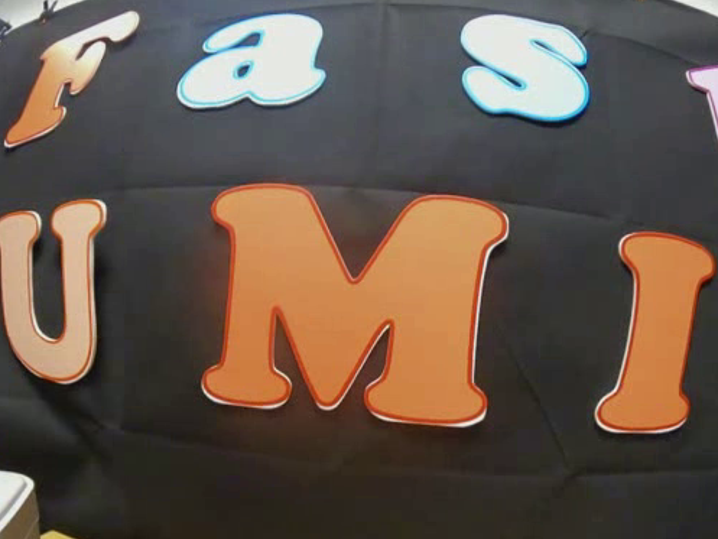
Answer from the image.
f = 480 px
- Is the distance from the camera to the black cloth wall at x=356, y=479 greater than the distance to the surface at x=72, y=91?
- No.
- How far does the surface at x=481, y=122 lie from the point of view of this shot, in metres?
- ~0.55 m.
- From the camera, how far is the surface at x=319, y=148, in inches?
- ~22 in.
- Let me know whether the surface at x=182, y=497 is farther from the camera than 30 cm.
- Yes.
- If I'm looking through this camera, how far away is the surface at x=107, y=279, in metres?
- ~0.57 m.
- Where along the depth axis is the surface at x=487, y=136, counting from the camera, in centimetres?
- ~54 cm.
